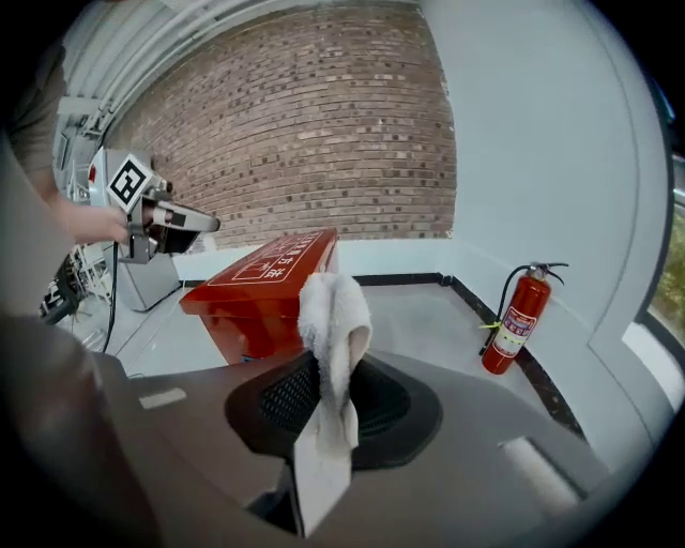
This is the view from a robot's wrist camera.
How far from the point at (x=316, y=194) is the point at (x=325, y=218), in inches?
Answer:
approx 7.1 inches
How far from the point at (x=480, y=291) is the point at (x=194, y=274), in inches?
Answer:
approx 94.2 inches
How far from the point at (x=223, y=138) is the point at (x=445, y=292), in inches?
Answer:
approx 79.7 inches
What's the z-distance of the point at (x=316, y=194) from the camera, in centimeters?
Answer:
Its depth is about 103.1 centimeters.
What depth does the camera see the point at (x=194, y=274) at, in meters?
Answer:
The point at (x=194, y=274) sits about 1.333 meters away.
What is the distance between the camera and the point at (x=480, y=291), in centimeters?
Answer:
77.2 centimeters.
